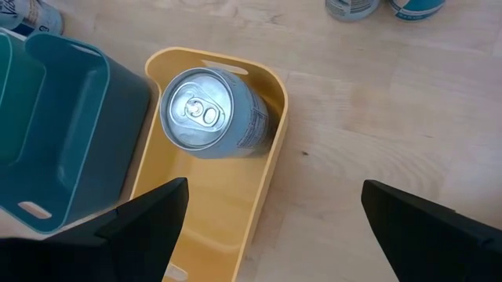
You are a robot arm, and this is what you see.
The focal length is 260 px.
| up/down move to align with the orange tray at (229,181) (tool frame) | 3 in down |
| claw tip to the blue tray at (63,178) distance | 15 in |
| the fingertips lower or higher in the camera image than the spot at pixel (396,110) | lower |
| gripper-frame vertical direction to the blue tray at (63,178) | down |
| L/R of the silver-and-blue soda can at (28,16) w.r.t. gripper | left |
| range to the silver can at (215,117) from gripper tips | 3 in |
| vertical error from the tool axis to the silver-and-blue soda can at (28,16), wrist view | 4 in up |
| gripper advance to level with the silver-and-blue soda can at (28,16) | 11 in |
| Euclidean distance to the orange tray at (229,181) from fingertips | 7 in |
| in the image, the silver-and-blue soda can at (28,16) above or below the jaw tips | above |
